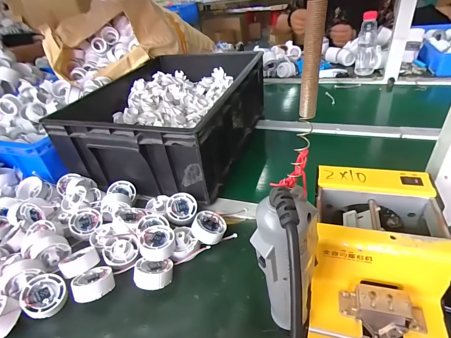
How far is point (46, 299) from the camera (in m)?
0.389
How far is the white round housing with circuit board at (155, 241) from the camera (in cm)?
44.1
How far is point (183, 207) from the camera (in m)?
0.504
